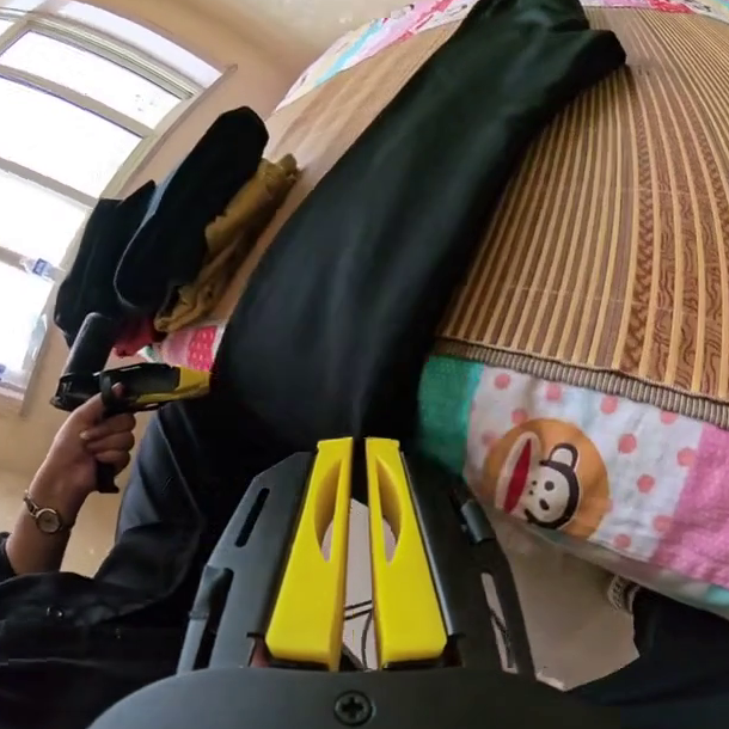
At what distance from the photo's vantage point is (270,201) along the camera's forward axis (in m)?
0.448

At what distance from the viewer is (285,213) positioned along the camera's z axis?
1.409 feet

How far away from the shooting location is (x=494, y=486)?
157mm

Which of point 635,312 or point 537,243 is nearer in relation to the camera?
point 635,312

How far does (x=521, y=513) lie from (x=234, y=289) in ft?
1.338

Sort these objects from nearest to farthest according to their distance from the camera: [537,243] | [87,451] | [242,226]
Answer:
[537,243] < [87,451] < [242,226]

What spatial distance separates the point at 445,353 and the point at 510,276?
0.061 m

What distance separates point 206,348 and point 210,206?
197 millimetres

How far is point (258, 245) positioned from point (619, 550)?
480mm

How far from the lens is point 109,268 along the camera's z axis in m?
0.484

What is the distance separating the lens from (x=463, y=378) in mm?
181

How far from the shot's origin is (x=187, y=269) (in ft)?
1.378

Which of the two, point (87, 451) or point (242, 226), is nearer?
point (87, 451)

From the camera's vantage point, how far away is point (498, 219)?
211 millimetres

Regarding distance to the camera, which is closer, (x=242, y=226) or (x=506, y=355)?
(x=506, y=355)

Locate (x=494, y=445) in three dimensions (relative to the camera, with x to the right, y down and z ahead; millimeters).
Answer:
(67, 39, 161)

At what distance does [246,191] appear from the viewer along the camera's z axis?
1.423ft

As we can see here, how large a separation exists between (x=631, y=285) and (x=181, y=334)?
58.1 centimetres

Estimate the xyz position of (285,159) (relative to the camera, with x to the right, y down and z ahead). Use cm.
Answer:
(-11.5, -32.0, 47.2)

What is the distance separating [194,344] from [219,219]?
7.16 inches

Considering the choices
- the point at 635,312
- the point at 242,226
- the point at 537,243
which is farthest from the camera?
the point at 242,226

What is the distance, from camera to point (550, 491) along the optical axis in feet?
0.455

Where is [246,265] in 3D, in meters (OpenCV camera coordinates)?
(-0.152, -0.136, 0.430)
